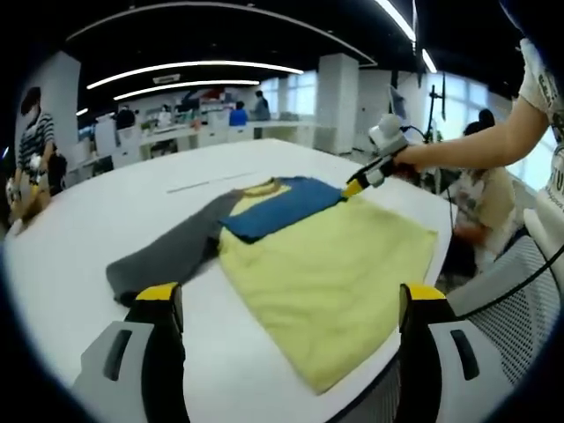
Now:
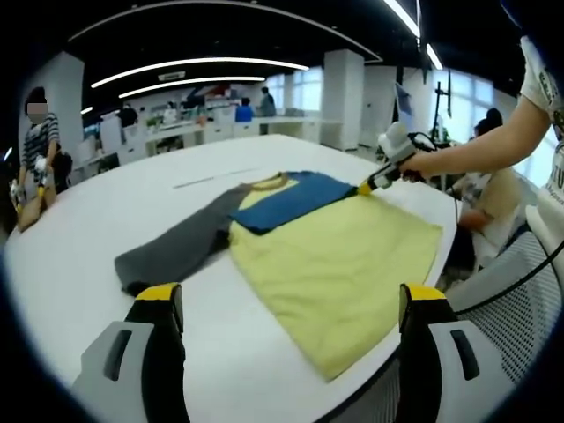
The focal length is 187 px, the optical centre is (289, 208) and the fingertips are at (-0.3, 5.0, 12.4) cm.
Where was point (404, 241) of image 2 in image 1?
[398, 246]
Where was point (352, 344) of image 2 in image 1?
[346, 354]
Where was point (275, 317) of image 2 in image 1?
[264, 329]
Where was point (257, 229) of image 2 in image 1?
[247, 237]
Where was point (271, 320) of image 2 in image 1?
[261, 332]
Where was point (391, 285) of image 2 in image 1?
[386, 292]
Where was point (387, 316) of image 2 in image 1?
[382, 324]
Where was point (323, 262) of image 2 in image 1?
[315, 270]
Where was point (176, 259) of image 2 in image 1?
[168, 267]
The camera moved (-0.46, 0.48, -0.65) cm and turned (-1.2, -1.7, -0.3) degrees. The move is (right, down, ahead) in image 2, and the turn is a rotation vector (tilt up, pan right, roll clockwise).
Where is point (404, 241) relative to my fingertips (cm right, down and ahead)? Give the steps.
Same point in image 1: (398, 246)
Lens distortion: too large to triangulate
Depth by eye ≈ 29.0 cm
Right of the camera ≈ 20.7 cm
Down from the camera ≈ 6.0 cm
Offset = (right, down, depth) - fingertips = (20.7, 6.0, 29.0) - (-0.3, 5.0, 12.4) = (21.0, 1.0, 16.6) cm
Would closing now pinch that exact spot? no
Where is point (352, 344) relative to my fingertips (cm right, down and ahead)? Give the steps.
Same point in image 1: (346, 354)
Lens distortion: too large to triangulate
Depth by eye ≈ 14.7 cm
Right of the camera ≈ 6.5 cm
Down from the camera ≈ 14.0 cm
Offset = (right, down, depth) - fingertips = (6.5, 14.0, 14.7) - (-0.3, 5.0, 12.4) = (6.8, 9.0, 2.3) cm
Would closing now pinch that exact spot? no
